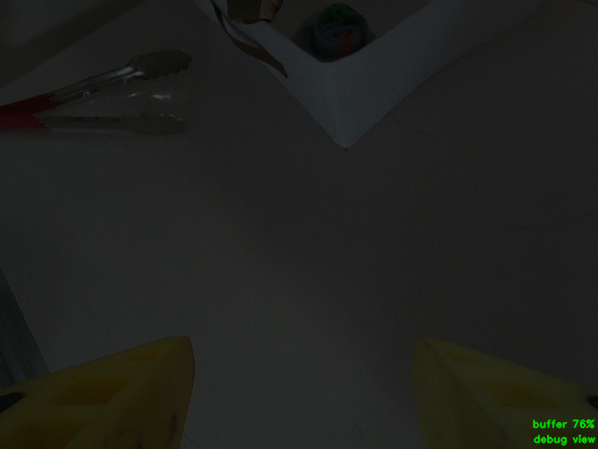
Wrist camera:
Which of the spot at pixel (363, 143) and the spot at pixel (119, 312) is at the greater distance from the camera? the spot at pixel (363, 143)
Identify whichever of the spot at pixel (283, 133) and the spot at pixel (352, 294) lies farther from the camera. the spot at pixel (283, 133)
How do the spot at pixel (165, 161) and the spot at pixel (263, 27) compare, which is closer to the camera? the spot at pixel (263, 27)
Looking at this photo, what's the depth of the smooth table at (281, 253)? ~13.4 inches
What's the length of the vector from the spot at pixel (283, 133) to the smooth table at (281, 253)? ~5.6 inches
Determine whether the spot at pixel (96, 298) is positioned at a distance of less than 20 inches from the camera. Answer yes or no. yes
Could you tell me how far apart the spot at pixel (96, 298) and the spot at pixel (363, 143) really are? ~12.0 inches
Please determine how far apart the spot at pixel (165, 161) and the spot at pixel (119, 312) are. ~6.6 inches
